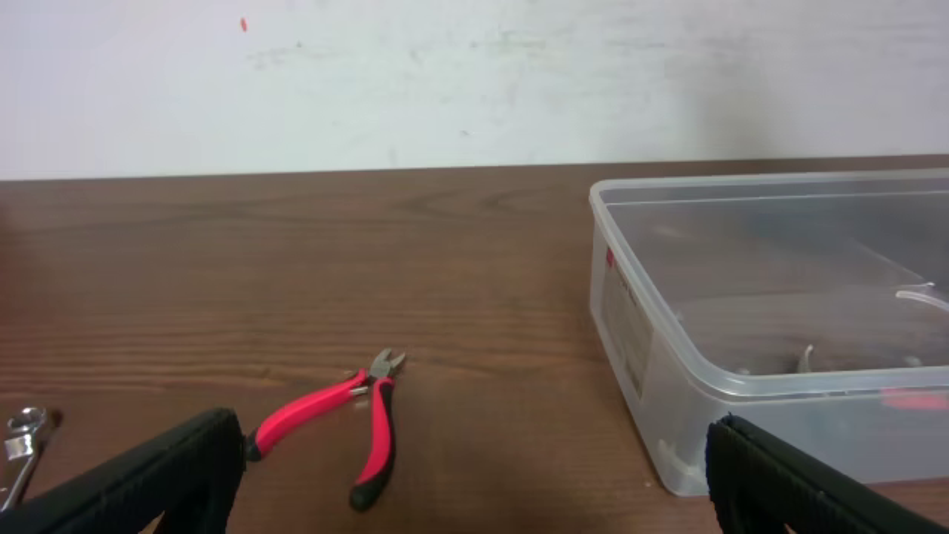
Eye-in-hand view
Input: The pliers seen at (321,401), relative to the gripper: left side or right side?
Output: left
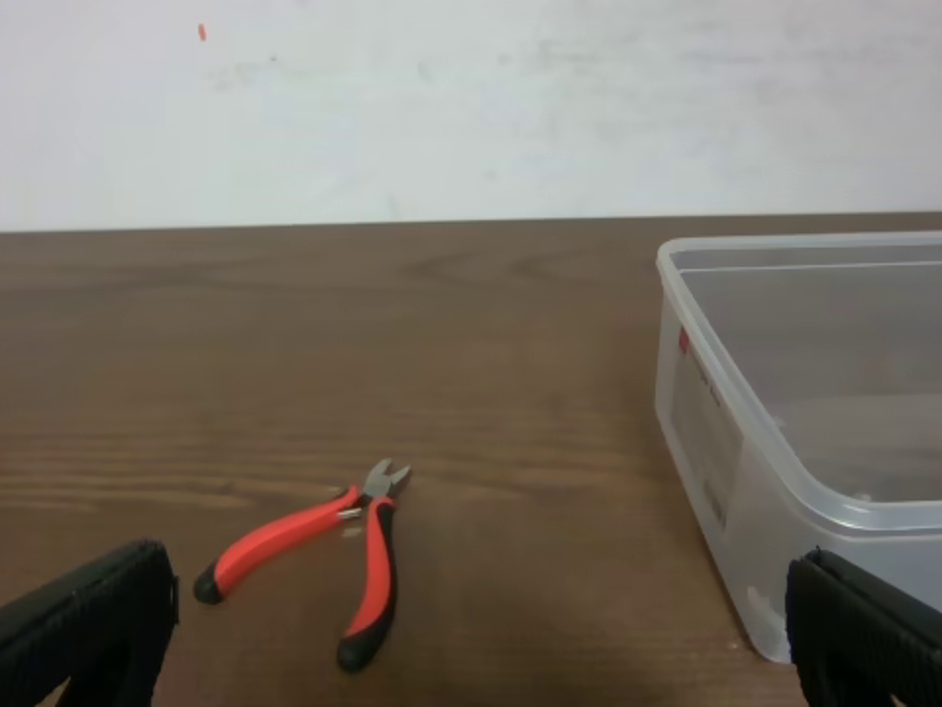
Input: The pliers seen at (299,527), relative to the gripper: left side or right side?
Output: left
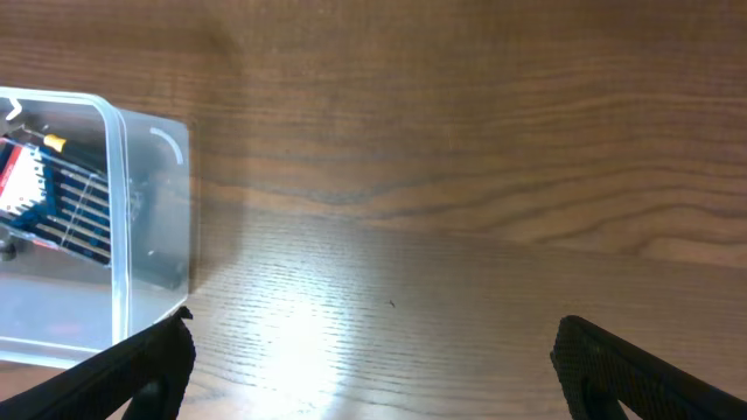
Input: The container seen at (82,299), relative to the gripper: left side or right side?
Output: left
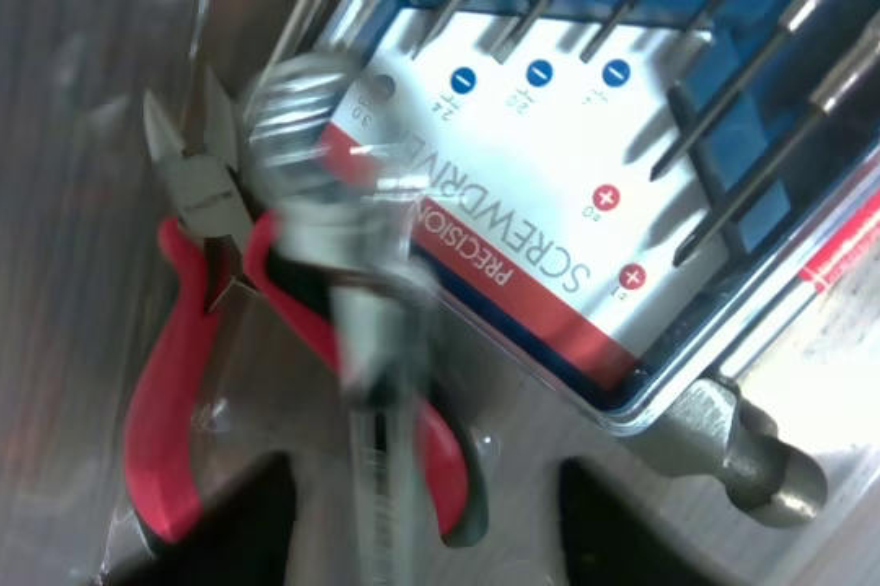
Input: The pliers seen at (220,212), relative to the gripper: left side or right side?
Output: left
